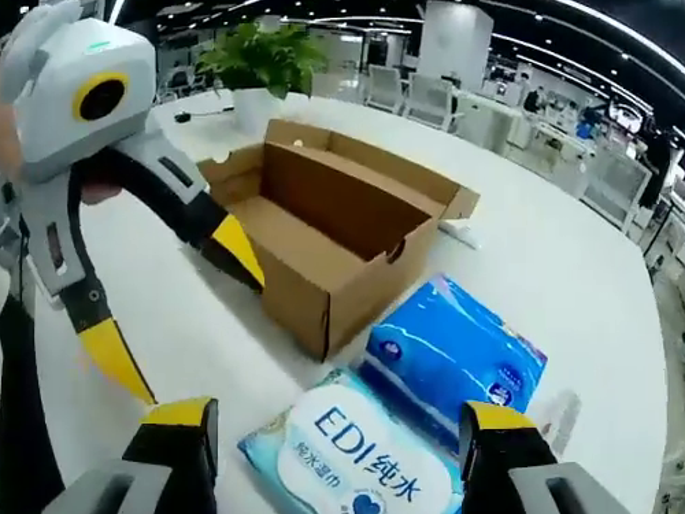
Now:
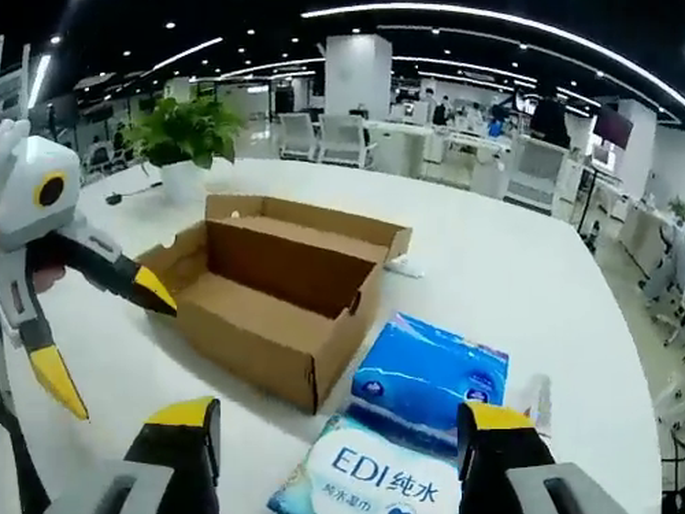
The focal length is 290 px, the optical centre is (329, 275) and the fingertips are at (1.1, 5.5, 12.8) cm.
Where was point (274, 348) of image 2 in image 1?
[294, 278]
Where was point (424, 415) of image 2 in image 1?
[435, 397]
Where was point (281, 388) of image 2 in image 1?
[293, 323]
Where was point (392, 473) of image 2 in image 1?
[377, 453]
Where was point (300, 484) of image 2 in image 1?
[274, 434]
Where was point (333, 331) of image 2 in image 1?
[362, 273]
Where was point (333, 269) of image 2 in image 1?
[383, 212]
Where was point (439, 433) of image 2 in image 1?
[446, 423]
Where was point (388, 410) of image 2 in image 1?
[400, 379]
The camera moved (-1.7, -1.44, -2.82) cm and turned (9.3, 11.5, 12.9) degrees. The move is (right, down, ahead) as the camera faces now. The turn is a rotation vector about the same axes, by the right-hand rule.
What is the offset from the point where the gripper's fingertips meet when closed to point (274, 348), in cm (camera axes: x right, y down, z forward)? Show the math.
Match in image 1: (294, 278)
Lens distortion: small
Without the rotation = (294, 278) rotated by (-9.3, -11.5, -12.9) degrees = (239, 342)
Disparity in x = 239 − 274 = -35 px
Pixels from centre = 239 − 329 = -90 px
Depth = (focal length × move right − pixels from centre × move ahead) / disparity = (290 × (-1.7) − (-90) × (-2.82)) / (-35) = (-493 − 253.8) / (-35) = -746.8 / (-35) = 21.3 cm
Right of the camera ≈ -4.2 cm
Down from the camera ≈ 5.6 cm
Offset = (right, down, depth) − fingertips = (-4.2, 5.6, 21.3) − (1.1, 5.5, 12.8) = (-5.3, 0.1, 8.5) cm
Would the fingertips close on that exact spot? no
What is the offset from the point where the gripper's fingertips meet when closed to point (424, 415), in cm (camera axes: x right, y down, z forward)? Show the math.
Match in image 1: (435, 397)
Lens distortion: too large to triangulate
Depth by eye ≈ 21.0 cm
Right of the camera ≈ 7.8 cm
Down from the camera ≈ 11.6 cm
Offset = (right, down, depth) − fingertips = (7.8, 11.6, 21.0) − (1.1, 5.5, 12.8) = (6.7, 6.1, 8.2) cm
Would the fingertips close on that exact spot? no
